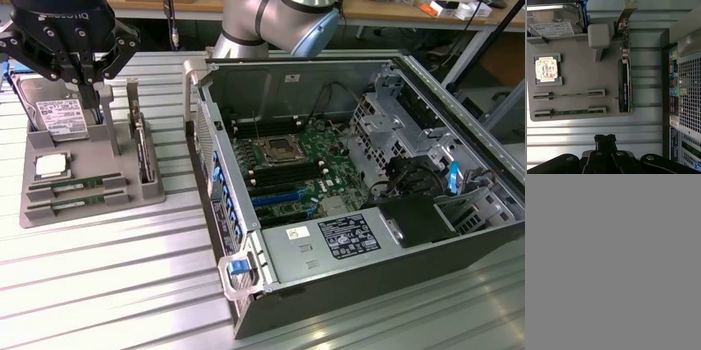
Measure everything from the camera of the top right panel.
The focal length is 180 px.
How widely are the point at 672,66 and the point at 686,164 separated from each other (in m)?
0.19

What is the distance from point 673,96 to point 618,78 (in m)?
0.11

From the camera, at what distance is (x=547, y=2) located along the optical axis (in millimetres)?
209

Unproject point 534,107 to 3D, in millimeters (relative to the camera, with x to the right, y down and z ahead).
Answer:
(-165, 43, 348)

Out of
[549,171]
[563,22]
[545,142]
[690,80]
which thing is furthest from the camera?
[545,142]

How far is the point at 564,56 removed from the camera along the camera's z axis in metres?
0.35

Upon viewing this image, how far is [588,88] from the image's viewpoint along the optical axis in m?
0.36

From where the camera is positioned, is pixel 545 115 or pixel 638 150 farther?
pixel 638 150

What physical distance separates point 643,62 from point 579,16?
180mm

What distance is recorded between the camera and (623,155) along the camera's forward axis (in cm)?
10.9

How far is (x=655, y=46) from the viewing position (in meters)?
0.38

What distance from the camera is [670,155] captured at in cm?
37.1

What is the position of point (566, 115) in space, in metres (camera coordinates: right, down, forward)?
(-0.097, 0.058, 0.349)

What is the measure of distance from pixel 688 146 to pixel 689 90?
11.3 centimetres

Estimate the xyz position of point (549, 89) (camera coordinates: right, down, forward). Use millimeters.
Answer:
(-134, 6, 348)

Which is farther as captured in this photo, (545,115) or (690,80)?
(545,115)

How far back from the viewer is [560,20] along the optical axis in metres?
0.25

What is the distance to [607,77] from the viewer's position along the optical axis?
36.2 cm

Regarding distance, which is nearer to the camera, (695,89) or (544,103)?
(695,89)

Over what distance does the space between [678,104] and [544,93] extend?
256 millimetres

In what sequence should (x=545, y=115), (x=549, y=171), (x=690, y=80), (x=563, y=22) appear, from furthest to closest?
(x=545, y=115)
(x=690, y=80)
(x=563, y=22)
(x=549, y=171)

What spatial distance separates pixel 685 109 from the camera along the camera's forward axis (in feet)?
1.01

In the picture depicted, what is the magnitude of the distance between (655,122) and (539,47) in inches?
11.40
